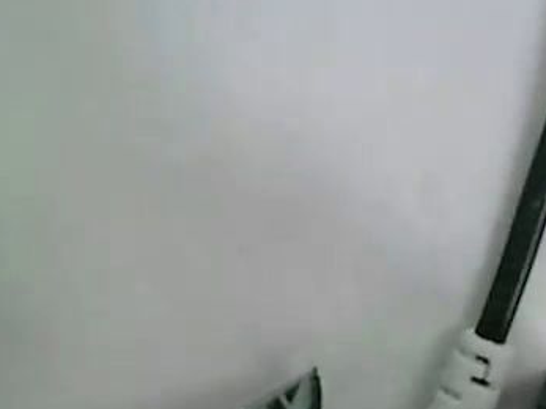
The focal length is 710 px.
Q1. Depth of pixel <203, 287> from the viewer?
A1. It's roughly 5.7 in from the lens.

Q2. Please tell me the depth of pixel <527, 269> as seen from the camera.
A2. Roughly 4.7 in from the viewpoint.

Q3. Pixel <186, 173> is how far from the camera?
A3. I'd estimate 5.6 in.

